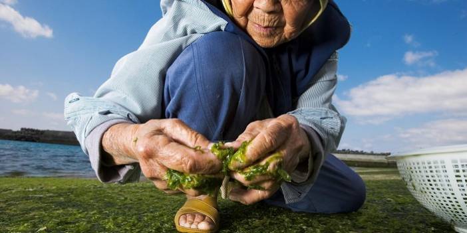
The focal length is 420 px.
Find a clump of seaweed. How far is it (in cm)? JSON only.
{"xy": [227, 168], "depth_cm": 55.2}
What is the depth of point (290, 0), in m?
0.71
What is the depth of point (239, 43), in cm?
77.3
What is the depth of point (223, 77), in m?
0.75
